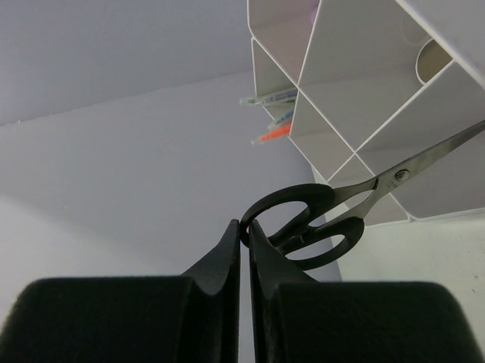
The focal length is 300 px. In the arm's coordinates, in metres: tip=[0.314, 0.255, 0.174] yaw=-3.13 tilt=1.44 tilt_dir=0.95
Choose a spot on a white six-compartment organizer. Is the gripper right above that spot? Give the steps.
White six-compartment organizer: at (366, 115)
Spot straight below the gripper: (375, 194)
Offset right in the image ≈ -0.035 m
Offset up in the image ≈ -0.044 m (measured in the arm's xy plane; from this camera angle, the point appears above the landing spot)
Image right, in the arm's axes = (cos(yaw), sin(yaw)) = (cos(-3.13), sin(-3.13)) = (-1.000, -0.012)
Image up, in the arm's axes = (-sin(yaw), cos(yaw)) = (0.012, -1.000)
Move = offset right × image right + offset up × image up = -0.035 × (-1.000, -0.012) + (-0.044) × (0.012, -1.000) = (0.034, 0.044) m
New position = tip + move = (0.314, 0.255) + (0.034, 0.044) = (0.348, 0.299) m
Distance to move = √(0.034² + 0.044²) = 0.056 m
Lined up (within 0.02 m)? 0.056 ≥ 0.02, so no
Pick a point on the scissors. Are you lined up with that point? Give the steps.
Scissors: at (297, 234)
Spot straight below the gripper: (375, 194)
Offset right in the image ≈ 0.011 m (measured in the arm's xy plane; from this camera angle, the point appears left of the landing spot)
Offset up in the image ≈ 0.004 m
Image right, in the arm's axes = (cos(yaw), sin(yaw)) = (cos(-3.13), sin(-3.13)) = (-1.000, -0.012)
Image up, in the arm's axes = (-sin(yaw), cos(yaw)) = (0.012, -1.000)
Move = offset right × image right + offset up × image up = 0.011 × (-1.000, -0.012) + 0.004 × (0.012, -1.000) = (-0.011, -0.004) m
New position = tip + move = (0.314, 0.255) + (-0.011, -0.004) = (0.303, 0.251) m
Distance to move = √((-0.011)² + (-0.004)²) = 0.012 m
Lined up (within 0.02 m)? 0.012 < 0.02, so yes
